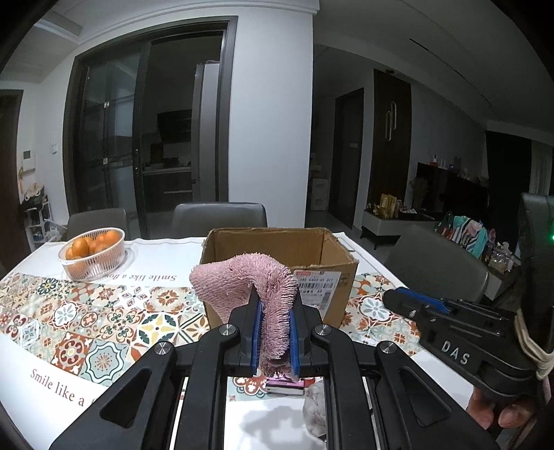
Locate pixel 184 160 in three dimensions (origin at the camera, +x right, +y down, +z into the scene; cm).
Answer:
(-152.5, -128.2, 324.1)

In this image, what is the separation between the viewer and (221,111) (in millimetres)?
1248

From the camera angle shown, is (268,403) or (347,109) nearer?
(268,403)

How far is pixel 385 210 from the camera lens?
7.452ft

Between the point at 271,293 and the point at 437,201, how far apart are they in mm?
3485

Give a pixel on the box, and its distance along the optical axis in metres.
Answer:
(277, 242), 0.419 metres

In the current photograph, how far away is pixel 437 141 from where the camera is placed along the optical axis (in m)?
2.294

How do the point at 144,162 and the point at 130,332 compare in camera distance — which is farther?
the point at 144,162

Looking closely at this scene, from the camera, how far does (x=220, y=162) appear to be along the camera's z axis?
139.2cm

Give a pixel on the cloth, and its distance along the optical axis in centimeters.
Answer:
[267, 305], 9.9 centimeters

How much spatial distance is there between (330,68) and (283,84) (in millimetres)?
1847

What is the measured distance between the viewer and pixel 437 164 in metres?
2.345

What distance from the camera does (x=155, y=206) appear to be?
3148 millimetres

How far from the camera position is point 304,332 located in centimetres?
7.6

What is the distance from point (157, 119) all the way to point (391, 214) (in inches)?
148.70

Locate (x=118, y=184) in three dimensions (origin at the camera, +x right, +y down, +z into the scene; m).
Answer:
(-1.285, -0.419, 1.378)

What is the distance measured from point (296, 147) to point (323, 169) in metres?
2.468

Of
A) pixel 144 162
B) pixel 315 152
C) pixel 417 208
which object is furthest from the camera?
pixel 315 152

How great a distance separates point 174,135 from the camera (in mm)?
3007
